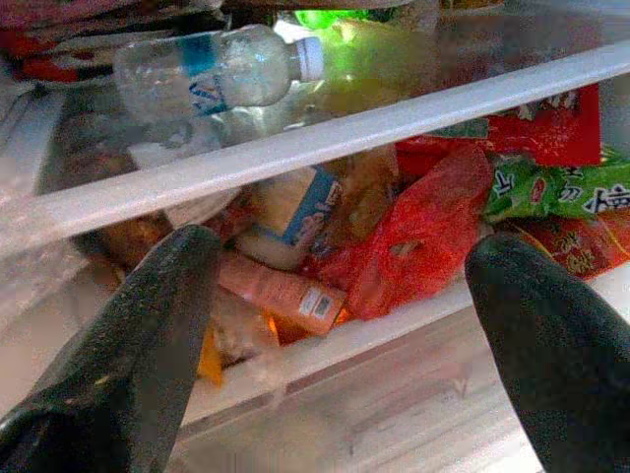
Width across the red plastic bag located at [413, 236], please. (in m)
That'd be about 0.086 m.

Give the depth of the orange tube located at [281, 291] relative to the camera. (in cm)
Somewhere near 36.3 cm.

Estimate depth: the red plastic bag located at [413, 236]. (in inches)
14.2 in, roughly.

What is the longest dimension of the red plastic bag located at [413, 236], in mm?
Somewhere around 173 mm.

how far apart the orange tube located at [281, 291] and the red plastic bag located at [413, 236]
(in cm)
Close to 12.9 cm.

